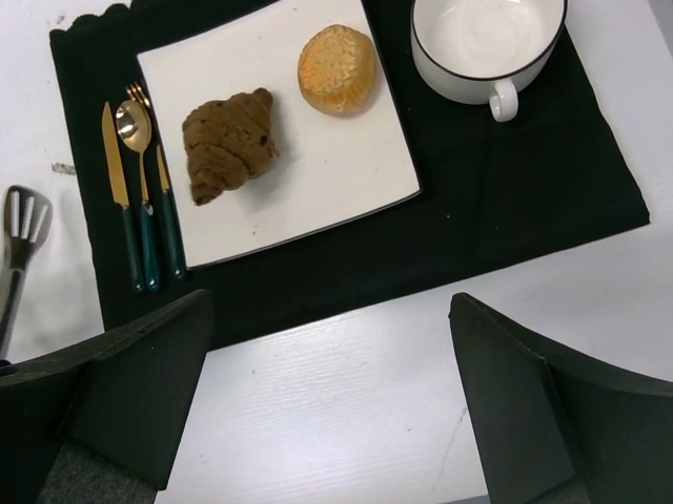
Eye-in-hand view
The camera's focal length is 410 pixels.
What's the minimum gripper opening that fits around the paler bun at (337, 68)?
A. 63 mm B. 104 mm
A
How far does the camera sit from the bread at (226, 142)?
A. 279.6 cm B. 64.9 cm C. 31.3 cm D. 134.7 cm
C
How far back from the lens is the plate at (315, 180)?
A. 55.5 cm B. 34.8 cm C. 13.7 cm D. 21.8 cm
B
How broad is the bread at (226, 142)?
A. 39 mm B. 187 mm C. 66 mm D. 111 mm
C
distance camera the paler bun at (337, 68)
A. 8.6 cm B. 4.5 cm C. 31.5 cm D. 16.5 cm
C
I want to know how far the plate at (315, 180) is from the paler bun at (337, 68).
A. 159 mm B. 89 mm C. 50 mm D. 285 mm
B
